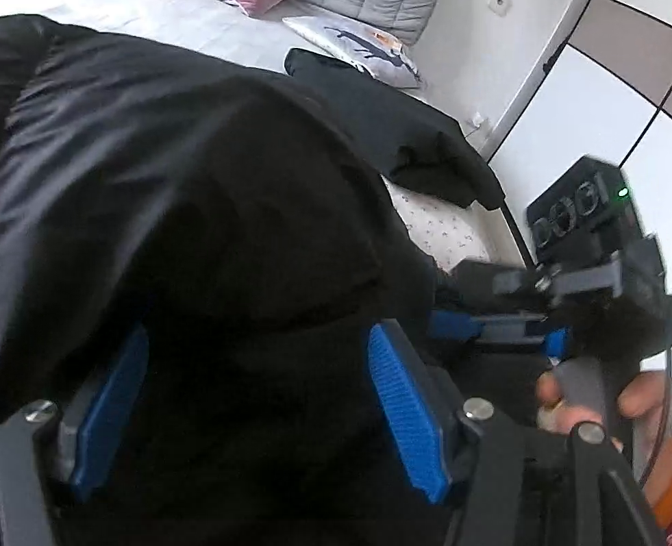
camera to point (x=470, y=26) distance pls
[1] 269.5 in
[2] 127.9 in
[3] 60.7 in

3

camera to point (x=516, y=338) distance pls
[1] 4.9 in
[2] 9.0 in

2

camera to point (x=192, y=22) distance pls
[1] 31.3 in
[2] 89.2 in
[3] 52.9 in
[4] 18.6 in

1

camera to point (x=444, y=323) distance pls
[1] 2.3 in
[2] 4.7 in
[3] 9.3 in
[4] 18.7 in

3

